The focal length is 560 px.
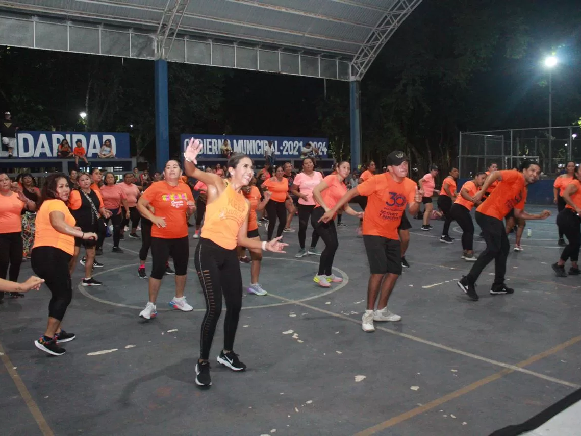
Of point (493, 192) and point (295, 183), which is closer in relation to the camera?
point (493, 192)

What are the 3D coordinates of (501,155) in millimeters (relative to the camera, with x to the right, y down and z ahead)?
(10082, -2967, 27002)

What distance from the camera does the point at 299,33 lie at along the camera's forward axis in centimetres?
2705

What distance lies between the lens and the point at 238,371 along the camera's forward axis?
5326 mm

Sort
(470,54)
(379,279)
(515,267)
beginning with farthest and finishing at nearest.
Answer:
(470,54) > (515,267) > (379,279)

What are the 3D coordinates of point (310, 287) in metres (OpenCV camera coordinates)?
(0.32, 1.11, 8.95)

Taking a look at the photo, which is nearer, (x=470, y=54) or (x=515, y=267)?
(x=515, y=267)

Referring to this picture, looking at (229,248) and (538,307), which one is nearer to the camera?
(229,248)

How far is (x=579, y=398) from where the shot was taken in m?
4.42

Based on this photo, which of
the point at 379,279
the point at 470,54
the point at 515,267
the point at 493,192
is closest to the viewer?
the point at 379,279

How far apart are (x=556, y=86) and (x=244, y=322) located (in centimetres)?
3517

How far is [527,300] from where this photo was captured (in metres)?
8.01

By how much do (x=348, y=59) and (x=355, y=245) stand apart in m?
19.6

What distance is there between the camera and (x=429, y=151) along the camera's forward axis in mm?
39216

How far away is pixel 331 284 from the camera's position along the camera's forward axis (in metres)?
9.20

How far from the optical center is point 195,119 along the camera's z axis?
4011 centimetres

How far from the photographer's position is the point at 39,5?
68.8ft

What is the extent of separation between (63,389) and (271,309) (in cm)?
319

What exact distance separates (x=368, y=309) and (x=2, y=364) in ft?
13.1

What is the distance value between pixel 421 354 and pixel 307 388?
148cm

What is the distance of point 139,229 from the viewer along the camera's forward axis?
1813cm

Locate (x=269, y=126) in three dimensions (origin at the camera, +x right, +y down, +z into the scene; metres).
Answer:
(-1.78, -7.61, 46.61)

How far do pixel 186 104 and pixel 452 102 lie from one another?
57.1 ft
